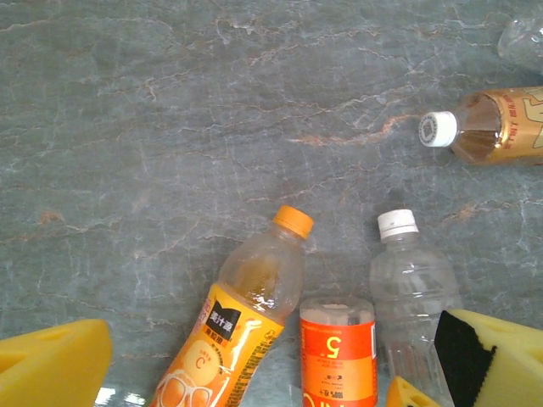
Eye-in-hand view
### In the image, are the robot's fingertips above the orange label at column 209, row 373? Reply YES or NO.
YES.

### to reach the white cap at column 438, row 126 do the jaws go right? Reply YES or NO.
YES

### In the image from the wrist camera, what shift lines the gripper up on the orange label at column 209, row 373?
It needs 0.04m to the left and 0.13m down.

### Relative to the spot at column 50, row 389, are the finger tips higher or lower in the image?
The finger tips are higher in the image.

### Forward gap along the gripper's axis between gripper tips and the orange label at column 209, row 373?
Something like 0.08m.

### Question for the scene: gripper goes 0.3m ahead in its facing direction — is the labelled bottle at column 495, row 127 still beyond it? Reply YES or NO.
NO

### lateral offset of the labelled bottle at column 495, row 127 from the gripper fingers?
About 0.18m to the right.

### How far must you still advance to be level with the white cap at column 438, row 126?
0.21m in the pointing direction.

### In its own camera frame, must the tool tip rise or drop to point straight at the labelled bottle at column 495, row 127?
Up, in the camera frame.

